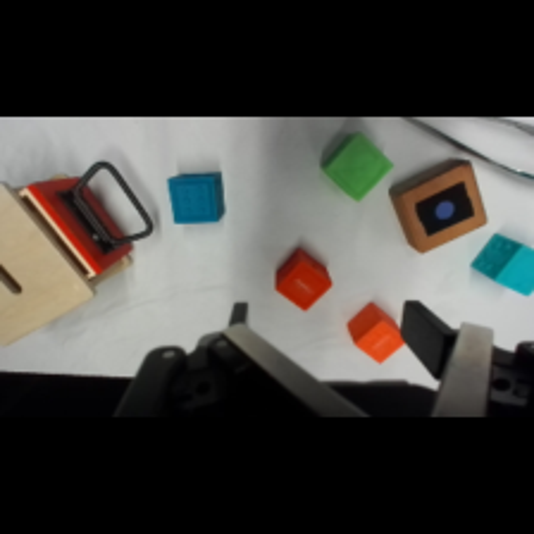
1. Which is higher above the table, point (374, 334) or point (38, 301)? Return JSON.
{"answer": "point (38, 301)"}
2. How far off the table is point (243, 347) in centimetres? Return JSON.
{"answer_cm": 31.7}
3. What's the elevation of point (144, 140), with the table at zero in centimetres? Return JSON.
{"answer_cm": 0.0}
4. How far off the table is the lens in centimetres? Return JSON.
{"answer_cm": 40.0}
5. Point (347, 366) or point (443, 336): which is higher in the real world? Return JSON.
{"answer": "point (443, 336)"}
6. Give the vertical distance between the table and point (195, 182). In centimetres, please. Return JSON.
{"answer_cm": 4.5}
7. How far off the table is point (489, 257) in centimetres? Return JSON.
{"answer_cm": 2.1}
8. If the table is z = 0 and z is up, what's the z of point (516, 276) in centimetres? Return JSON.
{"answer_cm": 5.1}
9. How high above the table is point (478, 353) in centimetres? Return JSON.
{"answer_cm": 32.1}
